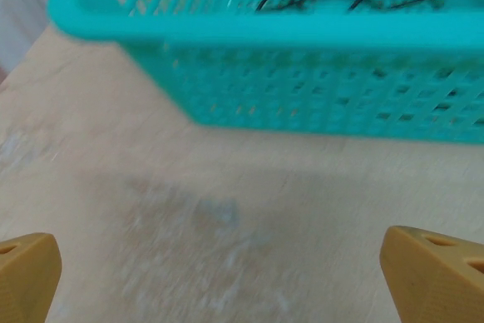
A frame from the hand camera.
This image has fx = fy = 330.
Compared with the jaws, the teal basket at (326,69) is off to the right.
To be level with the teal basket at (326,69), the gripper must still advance 2.2 inches.
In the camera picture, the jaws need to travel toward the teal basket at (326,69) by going up.
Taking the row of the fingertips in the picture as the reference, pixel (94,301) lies below it.
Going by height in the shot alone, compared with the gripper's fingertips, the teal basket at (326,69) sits higher.
